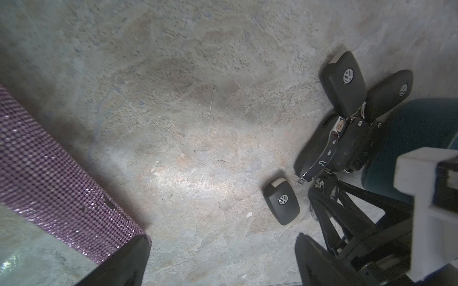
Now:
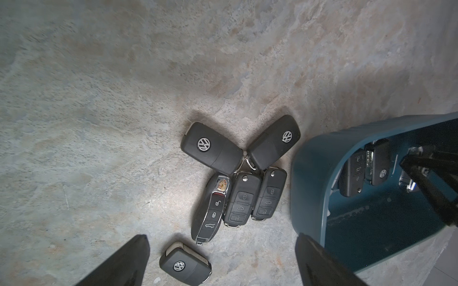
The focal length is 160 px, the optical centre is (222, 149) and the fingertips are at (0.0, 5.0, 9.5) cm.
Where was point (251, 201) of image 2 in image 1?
[355, 148]
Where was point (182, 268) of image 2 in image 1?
[285, 202]
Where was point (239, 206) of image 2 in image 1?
[345, 150]
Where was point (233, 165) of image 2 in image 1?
[355, 107]
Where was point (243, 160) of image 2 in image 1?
[361, 106]
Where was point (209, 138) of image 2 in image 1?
[354, 70]
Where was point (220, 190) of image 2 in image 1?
[337, 130]
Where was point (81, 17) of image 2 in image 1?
out of view
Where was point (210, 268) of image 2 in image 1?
[298, 210]
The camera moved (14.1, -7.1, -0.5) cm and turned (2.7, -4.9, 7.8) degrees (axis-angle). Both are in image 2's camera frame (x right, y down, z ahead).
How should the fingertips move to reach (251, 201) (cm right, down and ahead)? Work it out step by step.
Same point in image 1: (355, 148)
Lens distortion: small
Without the rotation = (355, 148) rotated by (-2.7, 4.9, -7.8) degrees = (379, 135)
Parallax in x = 379 − 251 = 128 px
Pixels from centre = 379 − 222 = 157 px
Depth = (focal length × move right − pixels from centre × move ahead) ÷ parallax = (160 × 14.1 − 157 × (-0.5)) ÷ 128 = (2256 − (-78.5)) ÷ 128 = 2334.5 ÷ 128 = 18.2 cm
Right of the camera ≈ 3.3 cm
Down from the camera ≈ 5.5 cm
From the fingertips = (right, down, depth) − fingertips = (3.3, 5.5, 18.2) − (0.0, 5.0, 9.5) = (3.3, 0.5, 8.7) cm
If I closed now, would that point be between the fingertips? no
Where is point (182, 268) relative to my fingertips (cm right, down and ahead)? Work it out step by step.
Same point in image 1: (285, 202)
Lens distortion: small
Without the rotation = (285, 202) rotated by (-2.7, 4.9, -7.8) degrees = (310, 202)
Parallax in x = 310 − 182 = 128 px
Pixels from centre = 310 − 222 = 88 px
Depth = (focal length × move right − pixels from centre × move ahead) ÷ parallax = (160 × 14.1 − 88 × (-0.5)) ÷ 128 = (2256 − (-44)) ÷ 128 = 2300 ÷ 128 = 18.0 cm
Right of the camera ≈ -4.5 cm
Down from the camera ≈ 12.5 cm
From the fingertips = (right, down, depth) − fingertips = (-4.5, 12.5, 18.0) − (0.0, 5.0, 9.5) = (-4.5, 7.5, 8.5) cm
If I closed now, would that point be between the fingertips? no
